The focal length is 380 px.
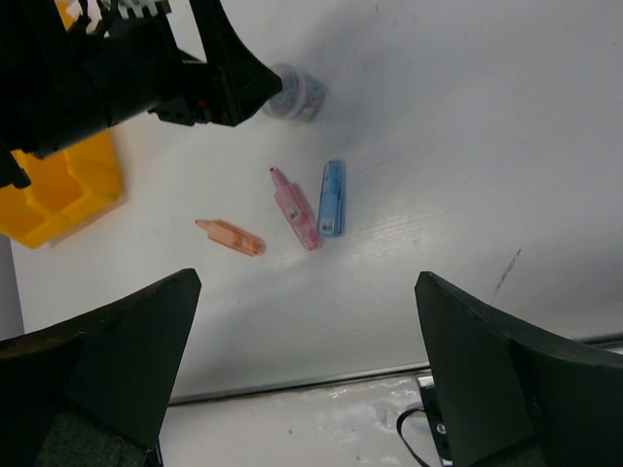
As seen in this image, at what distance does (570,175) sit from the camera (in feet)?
1.06

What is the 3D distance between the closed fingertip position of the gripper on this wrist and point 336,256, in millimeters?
280

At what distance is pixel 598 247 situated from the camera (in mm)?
315

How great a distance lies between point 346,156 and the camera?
0.42m

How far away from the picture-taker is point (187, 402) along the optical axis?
1.776 ft

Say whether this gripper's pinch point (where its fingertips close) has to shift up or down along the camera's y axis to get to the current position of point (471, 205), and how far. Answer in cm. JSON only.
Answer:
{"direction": "up", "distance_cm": 4.3}

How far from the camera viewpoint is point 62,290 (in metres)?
0.69

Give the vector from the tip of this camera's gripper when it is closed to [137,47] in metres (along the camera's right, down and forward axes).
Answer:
(-0.121, -0.147, 0.114)

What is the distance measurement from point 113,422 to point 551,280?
349 millimetres

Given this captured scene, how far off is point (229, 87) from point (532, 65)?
0.27m

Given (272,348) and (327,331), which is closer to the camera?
(327,331)

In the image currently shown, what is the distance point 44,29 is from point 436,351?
0.26m

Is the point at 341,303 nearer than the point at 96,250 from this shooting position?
Yes

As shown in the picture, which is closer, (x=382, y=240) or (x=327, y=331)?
(x=382, y=240)

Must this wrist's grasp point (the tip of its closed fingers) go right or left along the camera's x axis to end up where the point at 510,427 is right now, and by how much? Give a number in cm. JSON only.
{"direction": "right", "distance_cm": 4.4}

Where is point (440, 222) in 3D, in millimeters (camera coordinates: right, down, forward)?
(118, -8, 375)

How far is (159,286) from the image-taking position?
0.12 m

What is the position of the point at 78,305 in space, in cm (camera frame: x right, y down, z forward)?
(-42.3, 13.2, 66.2)

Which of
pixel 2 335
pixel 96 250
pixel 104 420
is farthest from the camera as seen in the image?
pixel 2 335

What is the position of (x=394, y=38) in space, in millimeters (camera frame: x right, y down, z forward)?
(78, -200, 395)

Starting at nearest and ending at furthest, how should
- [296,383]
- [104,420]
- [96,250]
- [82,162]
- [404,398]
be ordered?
[104,420] < [404,398] < [296,383] < [82,162] < [96,250]

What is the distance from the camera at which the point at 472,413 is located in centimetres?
9.5

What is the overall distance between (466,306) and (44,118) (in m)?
0.26

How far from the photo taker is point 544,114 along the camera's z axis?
0.33 metres

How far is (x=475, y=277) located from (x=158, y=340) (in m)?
0.31

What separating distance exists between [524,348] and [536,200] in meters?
0.31

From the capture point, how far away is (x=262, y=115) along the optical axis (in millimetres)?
474
